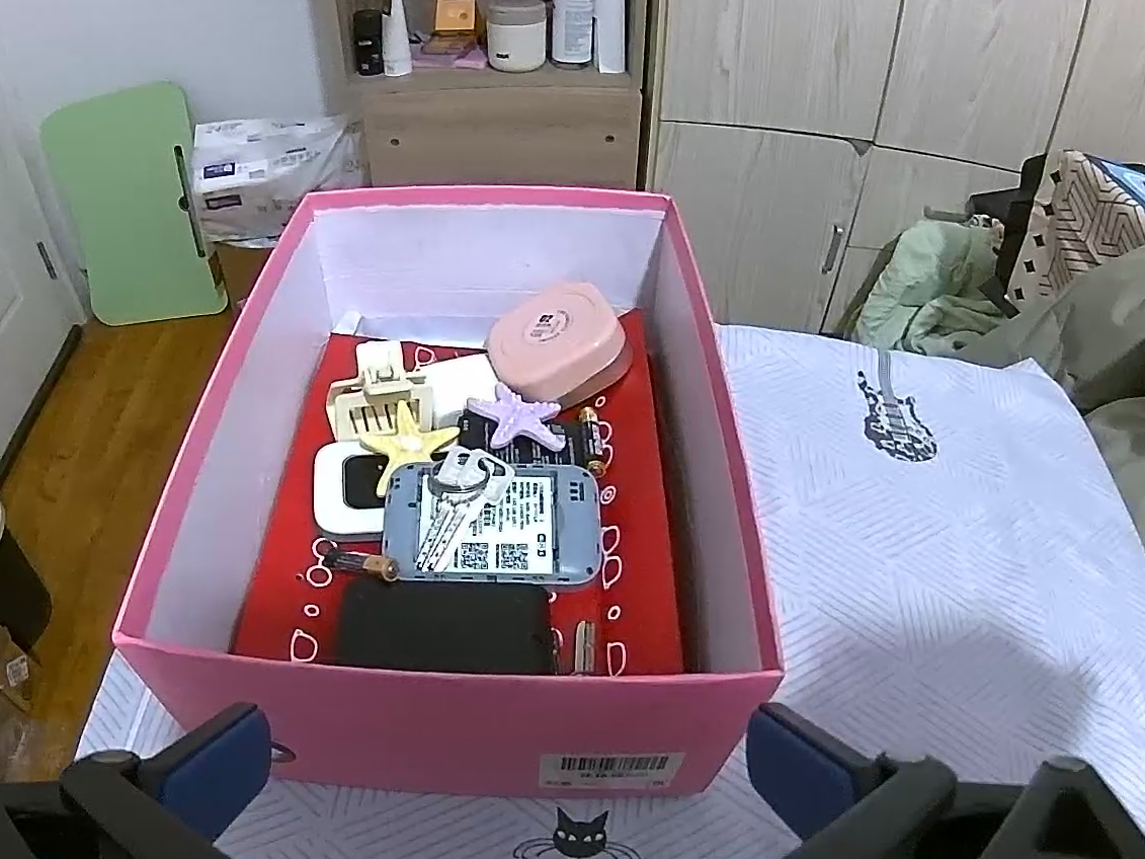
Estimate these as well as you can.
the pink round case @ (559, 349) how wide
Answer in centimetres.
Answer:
6.9 centimetres.
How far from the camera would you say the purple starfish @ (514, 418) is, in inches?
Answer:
14.3 inches.
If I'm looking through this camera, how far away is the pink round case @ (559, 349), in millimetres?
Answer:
378 millimetres.
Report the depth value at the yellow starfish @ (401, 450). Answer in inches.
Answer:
14.1 inches.
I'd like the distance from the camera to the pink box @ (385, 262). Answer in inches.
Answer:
16.1 inches.
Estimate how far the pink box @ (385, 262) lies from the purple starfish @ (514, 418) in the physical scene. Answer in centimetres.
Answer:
13.1 centimetres.
